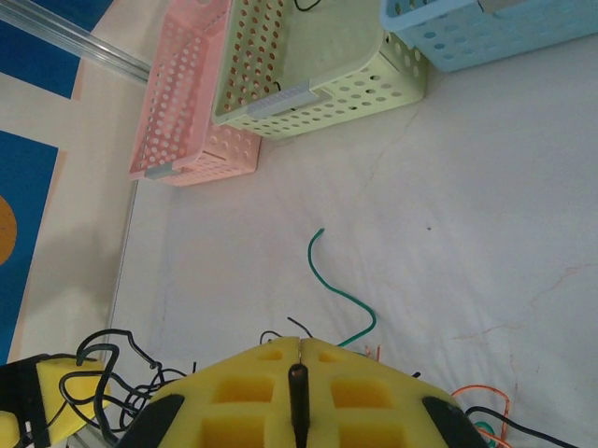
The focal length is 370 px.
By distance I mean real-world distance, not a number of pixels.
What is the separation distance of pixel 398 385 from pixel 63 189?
826 mm

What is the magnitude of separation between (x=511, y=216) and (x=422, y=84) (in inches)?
5.07

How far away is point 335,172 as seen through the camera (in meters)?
0.359

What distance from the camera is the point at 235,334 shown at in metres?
0.413

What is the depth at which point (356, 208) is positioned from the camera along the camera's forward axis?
331 millimetres

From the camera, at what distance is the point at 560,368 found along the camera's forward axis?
20.5 cm

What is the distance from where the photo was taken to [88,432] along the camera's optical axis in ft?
2.096

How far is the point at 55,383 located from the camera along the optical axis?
0.833 ft

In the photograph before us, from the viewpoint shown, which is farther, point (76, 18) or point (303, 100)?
point (76, 18)

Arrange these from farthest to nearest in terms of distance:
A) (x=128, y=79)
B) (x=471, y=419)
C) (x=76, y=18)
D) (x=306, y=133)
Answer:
1. (x=128, y=79)
2. (x=76, y=18)
3. (x=306, y=133)
4. (x=471, y=419)

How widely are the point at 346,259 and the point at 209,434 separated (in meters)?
0.273

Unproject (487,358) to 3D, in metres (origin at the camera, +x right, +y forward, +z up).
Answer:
(0.121, 0.232, -0.086)

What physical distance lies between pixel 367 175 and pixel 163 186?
0.429 metres

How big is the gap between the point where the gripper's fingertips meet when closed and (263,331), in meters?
0.302

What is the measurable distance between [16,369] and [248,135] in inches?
12.14

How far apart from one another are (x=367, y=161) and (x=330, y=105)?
0.194ft

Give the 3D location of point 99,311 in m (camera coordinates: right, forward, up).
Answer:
(-0.411, 0.757, -0.181)

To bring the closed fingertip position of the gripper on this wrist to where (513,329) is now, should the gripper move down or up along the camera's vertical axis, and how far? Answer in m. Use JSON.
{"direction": "down", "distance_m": 0.032}

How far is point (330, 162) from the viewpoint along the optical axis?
0.367 metres

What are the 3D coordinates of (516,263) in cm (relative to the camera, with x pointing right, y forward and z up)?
(13.9, 23.2, -2.5)

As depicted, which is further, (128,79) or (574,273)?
(128,79)

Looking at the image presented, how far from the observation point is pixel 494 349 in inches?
9.05

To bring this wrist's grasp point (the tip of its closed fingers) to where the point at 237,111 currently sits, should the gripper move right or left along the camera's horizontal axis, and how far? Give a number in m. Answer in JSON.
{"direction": "left", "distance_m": 0.058}

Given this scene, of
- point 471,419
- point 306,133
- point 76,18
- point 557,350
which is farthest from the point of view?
point 76,18

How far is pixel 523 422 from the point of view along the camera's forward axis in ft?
0.692

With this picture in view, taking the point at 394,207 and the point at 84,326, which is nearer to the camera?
the point at 394,207

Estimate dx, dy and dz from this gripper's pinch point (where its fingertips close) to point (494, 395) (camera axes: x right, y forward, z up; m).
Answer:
(0.120, 0.130, -0.072)
